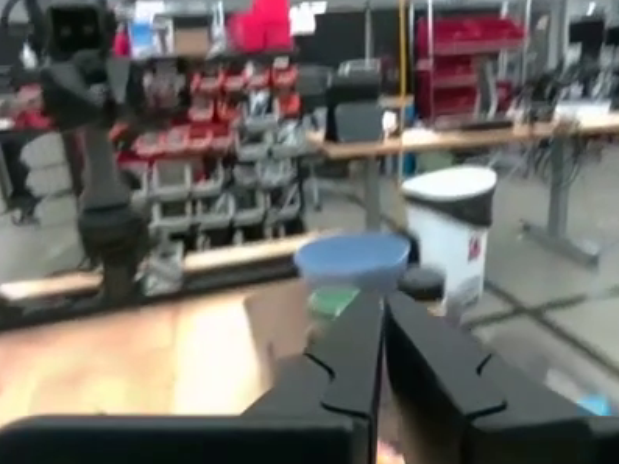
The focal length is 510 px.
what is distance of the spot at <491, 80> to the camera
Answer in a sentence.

The spot at <491, 80> lies at roughly 463.2 cm from the camera.

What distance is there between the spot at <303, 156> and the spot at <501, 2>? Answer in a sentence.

Taking depth into account, the spot at <303, 156> and the spot at <501, 2> are 391.3 cm apart.

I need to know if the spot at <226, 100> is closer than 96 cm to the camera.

Nope

